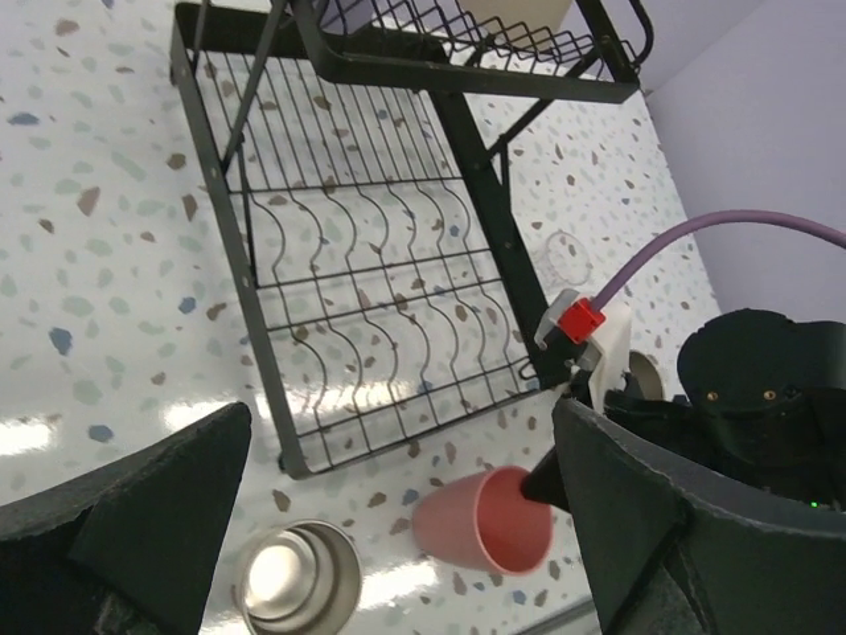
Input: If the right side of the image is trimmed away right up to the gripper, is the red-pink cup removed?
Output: yes
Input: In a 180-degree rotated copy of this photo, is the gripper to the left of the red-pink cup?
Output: no
